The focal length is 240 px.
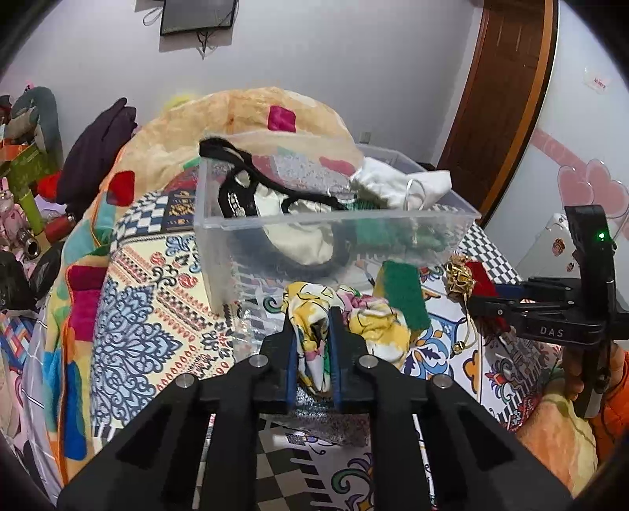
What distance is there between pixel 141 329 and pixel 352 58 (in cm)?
172.4

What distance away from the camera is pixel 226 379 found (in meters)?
0.066

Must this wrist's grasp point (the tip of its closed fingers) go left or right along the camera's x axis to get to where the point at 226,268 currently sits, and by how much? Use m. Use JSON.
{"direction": "left", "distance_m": 0.053}

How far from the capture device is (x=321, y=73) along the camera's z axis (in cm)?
121.3

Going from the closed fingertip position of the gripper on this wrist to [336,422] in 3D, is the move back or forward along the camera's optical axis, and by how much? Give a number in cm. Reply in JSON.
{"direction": "back", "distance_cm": 2.7}

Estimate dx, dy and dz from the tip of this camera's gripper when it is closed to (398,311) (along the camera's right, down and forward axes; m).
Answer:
(0.052, 0.002, 0.012)

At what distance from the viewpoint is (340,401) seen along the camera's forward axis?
64 mm

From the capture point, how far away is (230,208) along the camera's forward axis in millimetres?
174

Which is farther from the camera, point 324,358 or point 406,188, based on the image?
point 406,188

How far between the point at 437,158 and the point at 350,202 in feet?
7.531

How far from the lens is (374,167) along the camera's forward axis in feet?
0.790

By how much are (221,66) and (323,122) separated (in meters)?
0.895

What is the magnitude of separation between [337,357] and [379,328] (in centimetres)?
5.7

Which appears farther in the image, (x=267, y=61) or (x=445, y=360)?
(x=267, y=61)

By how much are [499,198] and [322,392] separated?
4.598ft

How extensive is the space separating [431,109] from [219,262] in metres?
2.242

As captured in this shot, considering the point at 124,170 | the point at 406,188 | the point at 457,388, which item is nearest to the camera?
the point at 457,388

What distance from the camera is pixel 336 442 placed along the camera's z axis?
0.104 metres

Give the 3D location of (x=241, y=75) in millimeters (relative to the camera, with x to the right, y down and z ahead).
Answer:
(-423, -1026, 1065)

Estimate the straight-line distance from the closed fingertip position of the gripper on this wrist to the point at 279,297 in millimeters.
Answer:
56

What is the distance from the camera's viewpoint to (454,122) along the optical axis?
67.15 inches

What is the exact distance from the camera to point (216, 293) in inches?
5.84

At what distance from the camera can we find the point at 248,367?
0.241 feet

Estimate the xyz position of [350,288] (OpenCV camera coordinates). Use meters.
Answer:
(0.023, 0.023, 0.156)

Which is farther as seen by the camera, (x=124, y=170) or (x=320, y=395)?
(x=124, y=170)

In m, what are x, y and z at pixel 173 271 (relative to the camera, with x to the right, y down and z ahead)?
(-0.117, 0.015, 0.174)

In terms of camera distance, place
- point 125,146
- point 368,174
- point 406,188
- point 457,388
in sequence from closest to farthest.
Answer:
point 457,388 < point 406,188 < point 368,174 < point 125,146
